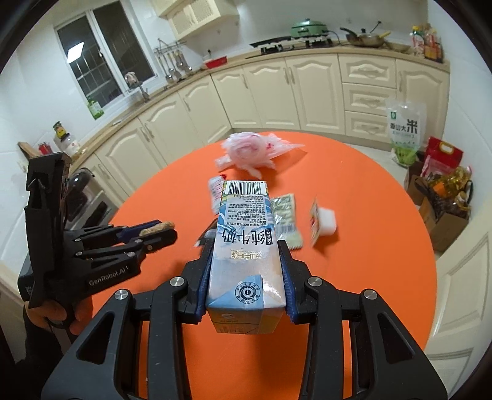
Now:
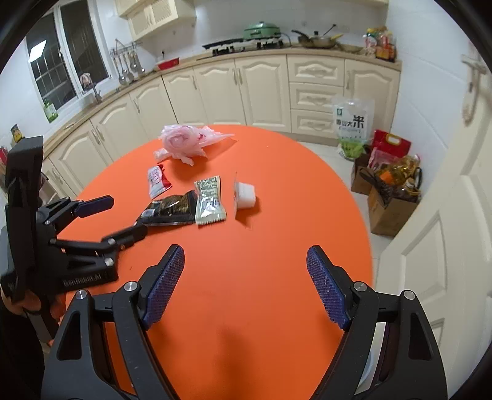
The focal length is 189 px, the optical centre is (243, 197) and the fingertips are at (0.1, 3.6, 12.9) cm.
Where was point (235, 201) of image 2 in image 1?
[313, 228]
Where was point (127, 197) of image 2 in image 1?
[185, 208]
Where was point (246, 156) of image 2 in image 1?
[319, 171]
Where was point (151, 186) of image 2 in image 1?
[213, 199]
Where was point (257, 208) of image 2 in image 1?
[336, 235]
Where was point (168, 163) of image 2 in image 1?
[231, 173]
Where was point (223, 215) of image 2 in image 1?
[300, 243]
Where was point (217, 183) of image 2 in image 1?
[291, 203]
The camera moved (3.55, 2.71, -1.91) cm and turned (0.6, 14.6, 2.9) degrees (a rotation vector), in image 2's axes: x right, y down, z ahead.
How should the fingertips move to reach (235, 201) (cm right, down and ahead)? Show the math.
In image 1: (313, 228)
Lens distortion: too large to triangulate
Depth ≈ 22.1 cm
Right of the camera = (x − centre x) × depth ÷ focal length = (235 − 243) × 22.1 ÷ 189 = -0.9 cm
Down from the camera = (y − centre y) × depth ÷ focal length = (201 − 197) × 22.1 ÷ 189 = 0.5 cm
Offset = (right, down, depth) − fingertips = (-0.9, 0.5, 22.1) − (0.1, 3.6, 12.9) = (-1.0, -3.1, 9.2) cm
Between the fingers? no
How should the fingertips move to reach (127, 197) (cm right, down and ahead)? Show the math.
In image 1: (185, 208)
Lens distortion: significant, but it mostly cancels in the depth
Corrected for the turn = (185, 208) rotated by (-0.6, -14.6, -2.9) degrees = (127, 216)
Shift in y = 216 − 197 = 19 px
Pixels from centre = 216 − 197 = 19 px
Depth = (focal length × move down − pixels from centre × move ahead) ÷ shift = (189 × 2.71 − 19 × (-1.91)) ÷ 19 = (512.19 − (-36.29)) ÷ 19 = 548.48 ÷ 19 = 28.9 cm
Right of the camera ≈ -20.6 cm
Down from the camera ≈ -0.1 cm
Offset = (right, down, depth) − fingertips = (-20.6, -0.1, 28.9) − (0.1, 3.6, 12.9) = (-20.7, -3.7, 16.0) cm
Between the fingers? no
